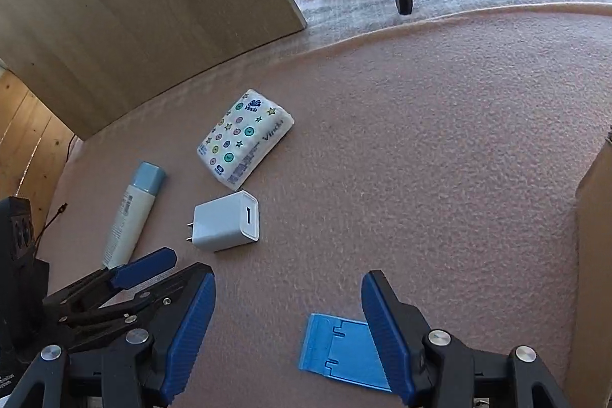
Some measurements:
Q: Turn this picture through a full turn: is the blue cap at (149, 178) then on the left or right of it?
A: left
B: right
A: A: left
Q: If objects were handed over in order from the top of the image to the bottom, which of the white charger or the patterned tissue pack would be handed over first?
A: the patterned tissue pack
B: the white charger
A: A: the patterned tissue pack
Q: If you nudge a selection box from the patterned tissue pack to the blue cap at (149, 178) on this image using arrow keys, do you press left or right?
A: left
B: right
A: A: left
